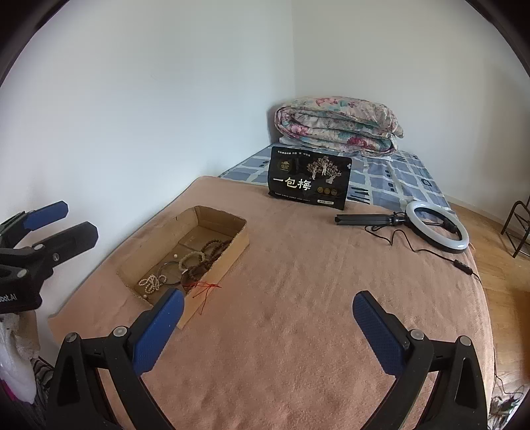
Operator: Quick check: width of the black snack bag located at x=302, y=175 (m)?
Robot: The black snack bag located at x=302, y=175 measures 0.150m across.
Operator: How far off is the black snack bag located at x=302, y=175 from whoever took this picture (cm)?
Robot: The black snack bag located at x=302, y=175 lies at roughly 56.3cm from the camera.
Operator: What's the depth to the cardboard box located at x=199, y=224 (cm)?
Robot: The cardboard box located at x=199, y=224 is at a depth of 51.7cm.
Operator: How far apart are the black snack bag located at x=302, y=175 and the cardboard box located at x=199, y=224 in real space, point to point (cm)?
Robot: Straight-line distance, the black snack bag located at x=302, y=175 to the cardboard box located at x=199, y=224: 31.7cm.
